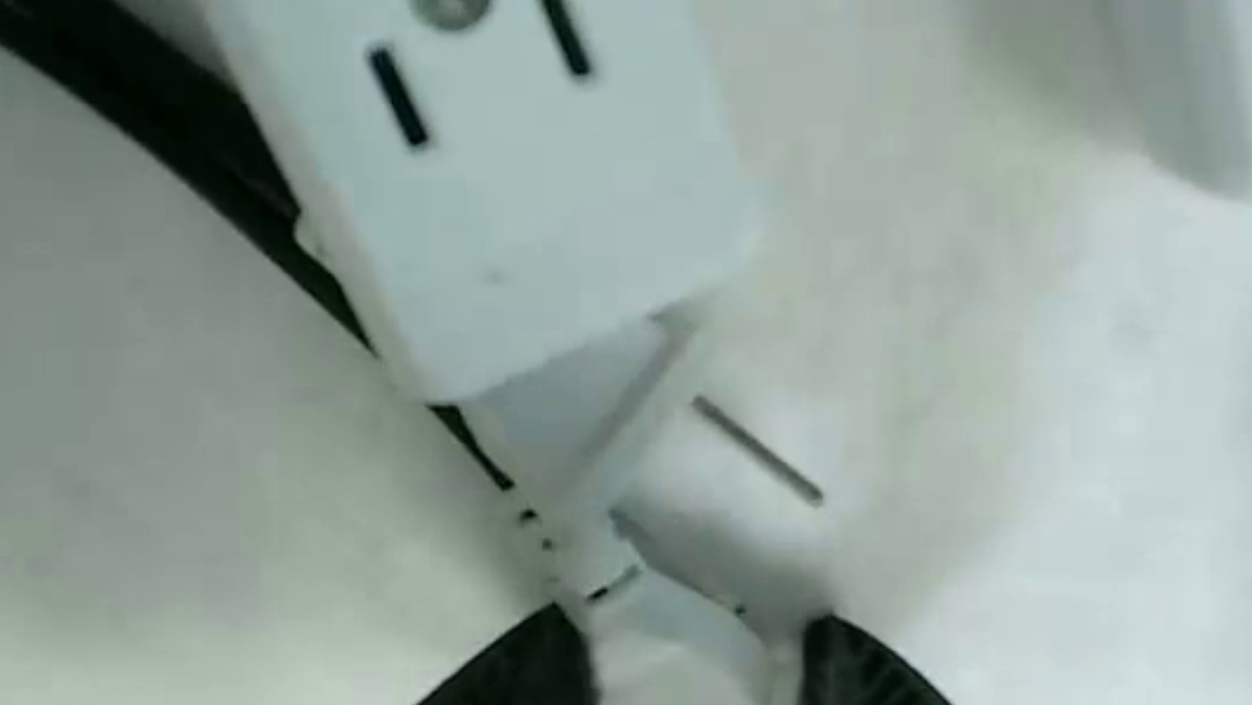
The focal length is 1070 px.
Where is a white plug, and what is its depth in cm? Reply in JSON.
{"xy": [496, 130], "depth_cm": 6.8}
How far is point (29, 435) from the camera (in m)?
0.110
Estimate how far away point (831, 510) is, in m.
0.107
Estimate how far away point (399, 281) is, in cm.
6.8
